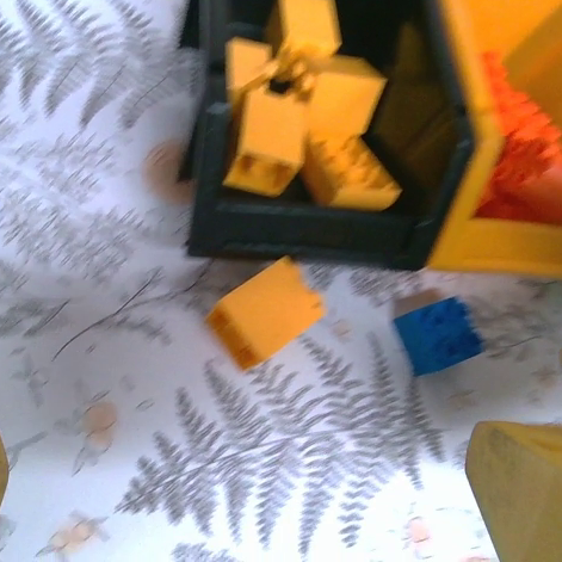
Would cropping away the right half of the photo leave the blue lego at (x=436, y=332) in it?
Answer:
no
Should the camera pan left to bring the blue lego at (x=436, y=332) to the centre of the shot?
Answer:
no
